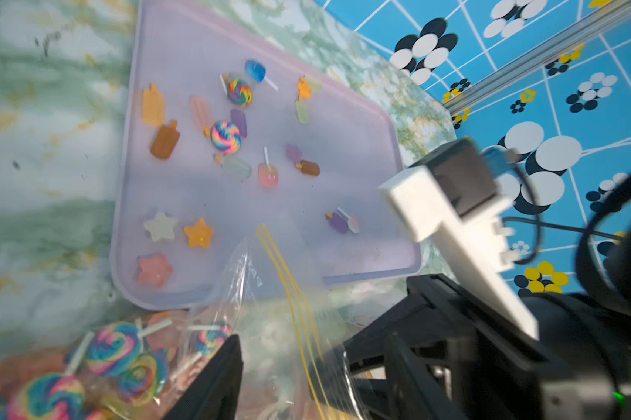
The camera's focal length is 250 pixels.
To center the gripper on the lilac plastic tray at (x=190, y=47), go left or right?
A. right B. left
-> B
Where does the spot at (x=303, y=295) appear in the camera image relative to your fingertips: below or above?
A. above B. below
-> A
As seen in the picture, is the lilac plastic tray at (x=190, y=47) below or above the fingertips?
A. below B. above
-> B
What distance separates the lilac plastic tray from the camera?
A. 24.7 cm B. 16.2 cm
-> A
